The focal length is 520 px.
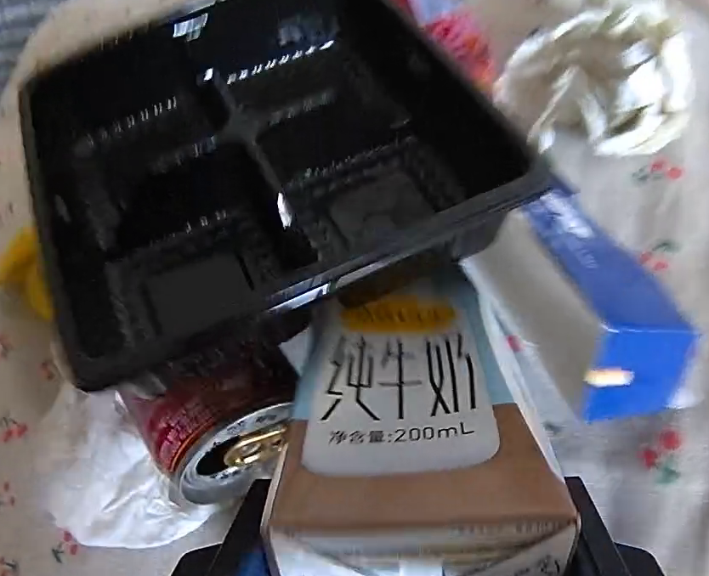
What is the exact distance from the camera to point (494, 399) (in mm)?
112

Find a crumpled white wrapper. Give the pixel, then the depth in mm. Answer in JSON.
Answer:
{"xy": [112, 482], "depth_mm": 207}

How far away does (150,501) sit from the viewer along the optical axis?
0.658 ft

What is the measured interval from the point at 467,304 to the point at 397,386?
33 millimetres

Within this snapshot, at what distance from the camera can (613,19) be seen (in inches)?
7.75

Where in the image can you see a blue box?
(631, 321)

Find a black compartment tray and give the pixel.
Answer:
(257,160)

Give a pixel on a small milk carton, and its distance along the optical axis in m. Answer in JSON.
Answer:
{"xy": [410, 432], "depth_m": 0.106}

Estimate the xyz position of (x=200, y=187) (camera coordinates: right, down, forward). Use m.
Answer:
(-0.044, -0.028, 0.163)

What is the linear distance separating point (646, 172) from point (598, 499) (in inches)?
5.09

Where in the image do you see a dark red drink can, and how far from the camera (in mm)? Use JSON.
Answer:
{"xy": [214, 423], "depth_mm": 156}

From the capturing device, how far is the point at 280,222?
0.150 m

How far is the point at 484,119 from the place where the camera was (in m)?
0.142

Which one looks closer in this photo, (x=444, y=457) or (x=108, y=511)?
(x=444, y=457)

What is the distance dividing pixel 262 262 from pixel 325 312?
0.84 inches

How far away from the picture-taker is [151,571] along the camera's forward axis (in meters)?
0.188

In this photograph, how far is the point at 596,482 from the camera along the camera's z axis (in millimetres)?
167

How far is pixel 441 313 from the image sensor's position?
13.9 centimetres

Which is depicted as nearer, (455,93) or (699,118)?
(455,93)

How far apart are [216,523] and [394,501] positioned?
12.4 centimetres

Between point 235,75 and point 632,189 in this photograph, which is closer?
point 235,75

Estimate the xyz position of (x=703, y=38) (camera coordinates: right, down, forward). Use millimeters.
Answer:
(167, -126, 240)
